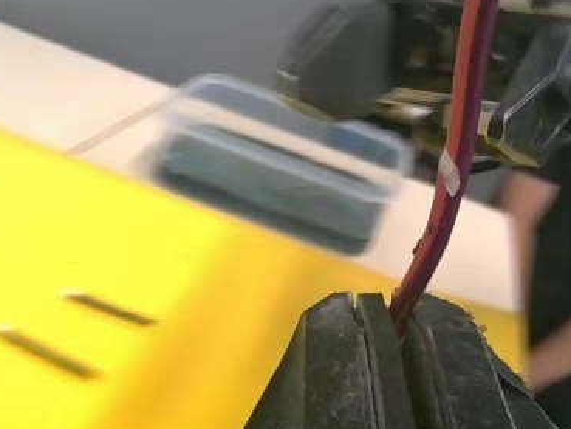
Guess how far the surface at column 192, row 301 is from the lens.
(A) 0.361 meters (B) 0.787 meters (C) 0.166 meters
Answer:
A
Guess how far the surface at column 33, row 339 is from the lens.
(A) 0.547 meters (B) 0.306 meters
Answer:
B
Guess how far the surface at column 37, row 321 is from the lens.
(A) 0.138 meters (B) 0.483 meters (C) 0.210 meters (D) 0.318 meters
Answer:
D
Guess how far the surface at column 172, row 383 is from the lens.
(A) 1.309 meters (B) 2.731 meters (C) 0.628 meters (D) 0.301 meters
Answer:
D
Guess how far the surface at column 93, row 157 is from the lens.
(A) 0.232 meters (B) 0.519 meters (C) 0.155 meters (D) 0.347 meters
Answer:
B
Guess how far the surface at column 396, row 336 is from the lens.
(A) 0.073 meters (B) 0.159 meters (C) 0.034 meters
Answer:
A
